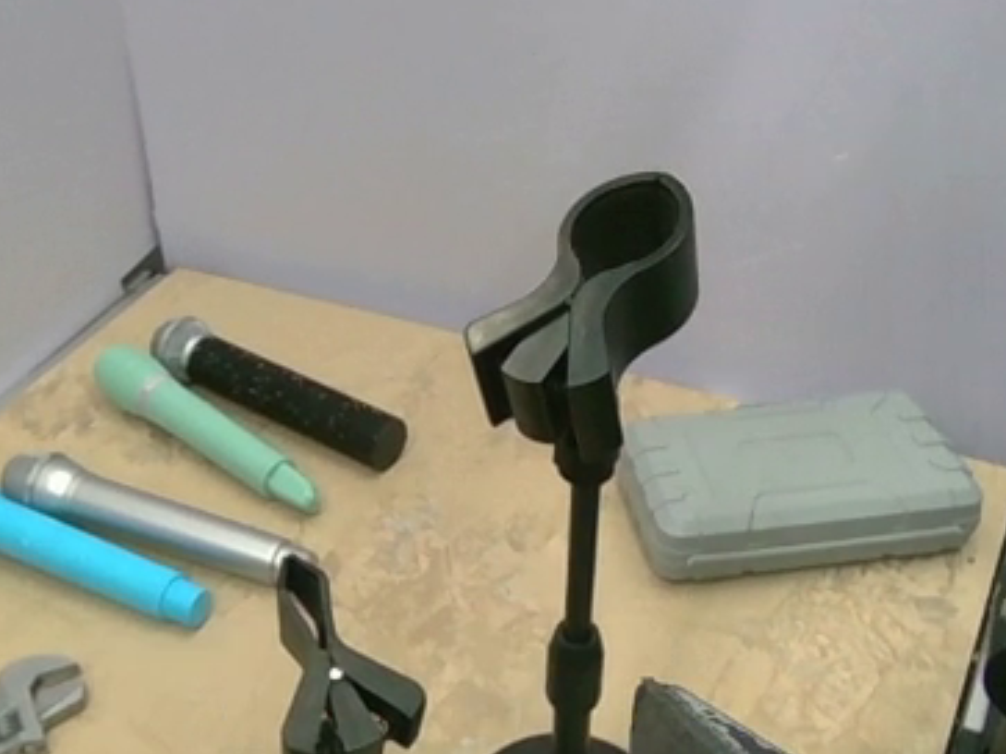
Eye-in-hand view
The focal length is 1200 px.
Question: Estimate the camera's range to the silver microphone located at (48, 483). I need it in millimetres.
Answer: 800mm

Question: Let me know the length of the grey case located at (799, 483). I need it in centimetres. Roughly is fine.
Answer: 20cm

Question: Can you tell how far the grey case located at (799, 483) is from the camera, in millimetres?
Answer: 722mm

